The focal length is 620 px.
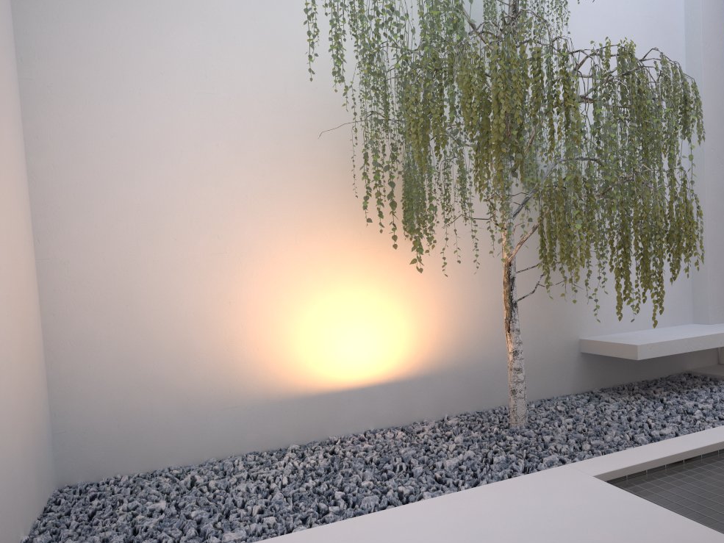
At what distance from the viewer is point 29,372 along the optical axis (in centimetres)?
327

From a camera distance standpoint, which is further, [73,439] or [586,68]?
[586,68]

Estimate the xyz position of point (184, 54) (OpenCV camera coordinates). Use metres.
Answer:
(-0.93, -1.16, 3.83)

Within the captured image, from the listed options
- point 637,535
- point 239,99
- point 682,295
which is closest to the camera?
point 637,535

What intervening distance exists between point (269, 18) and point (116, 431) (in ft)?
7.92

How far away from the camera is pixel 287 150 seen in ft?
12.9

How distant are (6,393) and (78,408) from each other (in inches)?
32.8

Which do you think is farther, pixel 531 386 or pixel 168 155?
pixel 531 386

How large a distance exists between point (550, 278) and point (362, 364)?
1.48m

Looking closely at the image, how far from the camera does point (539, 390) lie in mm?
4302

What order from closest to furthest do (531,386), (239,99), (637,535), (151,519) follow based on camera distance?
1. (637,535)
2. (151,519)
3. (239,99)
4. (531,386)

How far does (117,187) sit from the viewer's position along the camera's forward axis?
147 inches

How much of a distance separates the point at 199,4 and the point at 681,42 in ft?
11.5

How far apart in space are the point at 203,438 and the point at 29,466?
2.87 ft

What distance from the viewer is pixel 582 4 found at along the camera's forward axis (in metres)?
4.48

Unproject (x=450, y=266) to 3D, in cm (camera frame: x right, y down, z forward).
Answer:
(58, -4, 416)

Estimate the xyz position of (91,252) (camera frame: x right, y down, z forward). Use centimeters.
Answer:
(-133, -8, 369)

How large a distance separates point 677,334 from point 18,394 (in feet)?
12.3

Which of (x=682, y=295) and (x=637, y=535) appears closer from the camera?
(x=637, y=535)

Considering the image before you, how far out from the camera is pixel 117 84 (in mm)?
3748

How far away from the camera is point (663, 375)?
459cm

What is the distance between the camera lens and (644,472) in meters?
2.57

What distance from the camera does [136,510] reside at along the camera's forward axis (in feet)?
10.0
